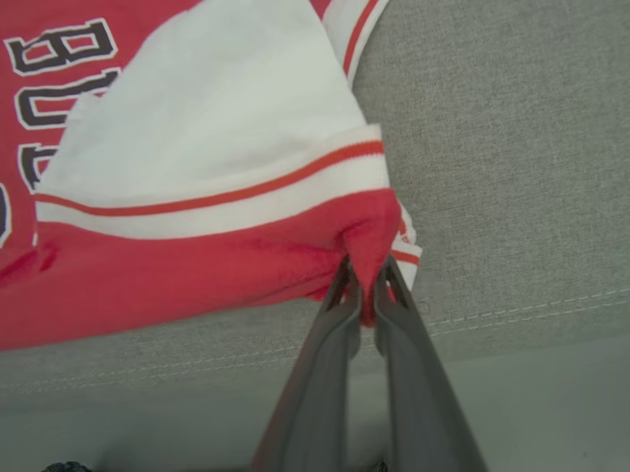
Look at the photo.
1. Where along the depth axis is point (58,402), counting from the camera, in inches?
8.0 in
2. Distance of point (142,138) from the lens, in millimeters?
147 mm
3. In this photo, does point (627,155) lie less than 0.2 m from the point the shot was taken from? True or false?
True
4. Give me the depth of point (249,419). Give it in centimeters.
18.3 cm
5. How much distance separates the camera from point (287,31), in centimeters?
13.1 cm
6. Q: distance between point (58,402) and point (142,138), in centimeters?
17.1 cm
